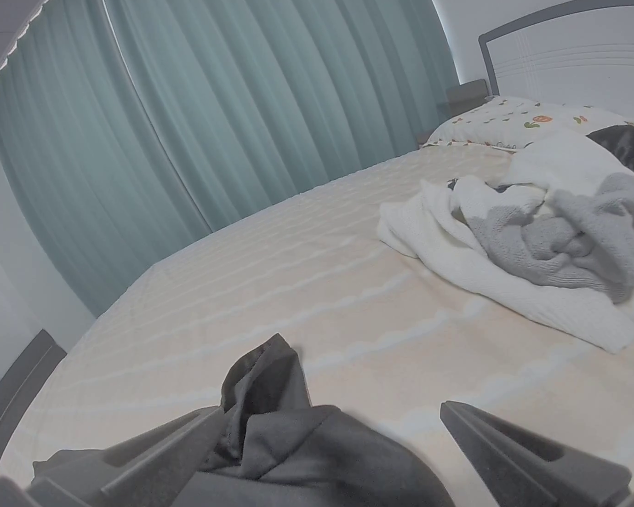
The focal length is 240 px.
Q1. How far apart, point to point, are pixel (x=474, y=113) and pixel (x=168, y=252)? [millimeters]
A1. 1913 millimeters

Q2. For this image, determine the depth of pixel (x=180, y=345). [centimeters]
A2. 32.5 centimeters

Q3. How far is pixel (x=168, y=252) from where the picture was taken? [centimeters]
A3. 154.9 centimeters

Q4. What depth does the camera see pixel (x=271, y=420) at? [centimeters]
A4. 12.8 centimeters

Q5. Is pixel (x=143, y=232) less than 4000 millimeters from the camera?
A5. Yes

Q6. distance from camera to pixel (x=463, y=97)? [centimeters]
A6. 103.3 centimeters

